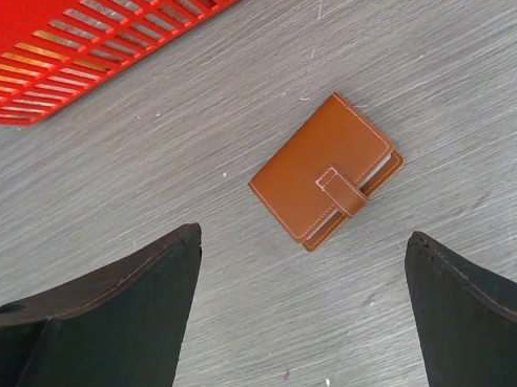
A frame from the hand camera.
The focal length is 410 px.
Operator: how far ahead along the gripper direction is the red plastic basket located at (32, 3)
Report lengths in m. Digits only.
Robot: 0.175
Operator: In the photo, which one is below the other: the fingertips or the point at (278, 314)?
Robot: the point at (278, 314)
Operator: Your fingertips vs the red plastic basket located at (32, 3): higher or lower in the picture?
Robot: lower
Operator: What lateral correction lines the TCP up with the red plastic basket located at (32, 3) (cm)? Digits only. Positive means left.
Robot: 17.5
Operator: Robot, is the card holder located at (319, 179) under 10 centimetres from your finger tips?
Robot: no
